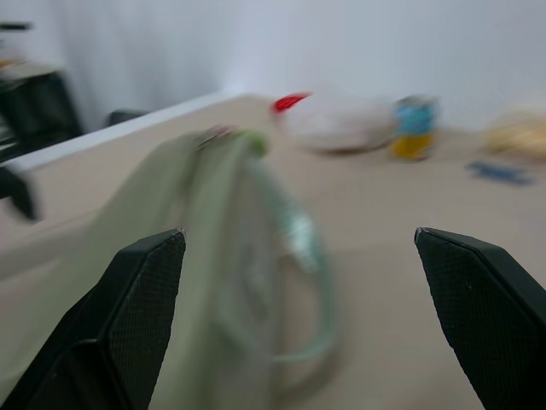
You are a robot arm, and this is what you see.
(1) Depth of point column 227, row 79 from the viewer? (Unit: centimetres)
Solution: 95.0 cm
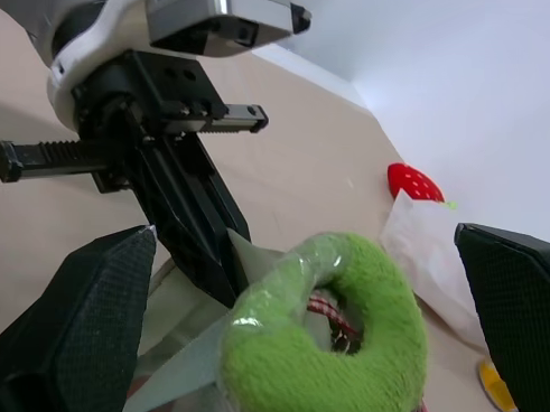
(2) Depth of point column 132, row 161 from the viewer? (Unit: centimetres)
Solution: 17.4 cm
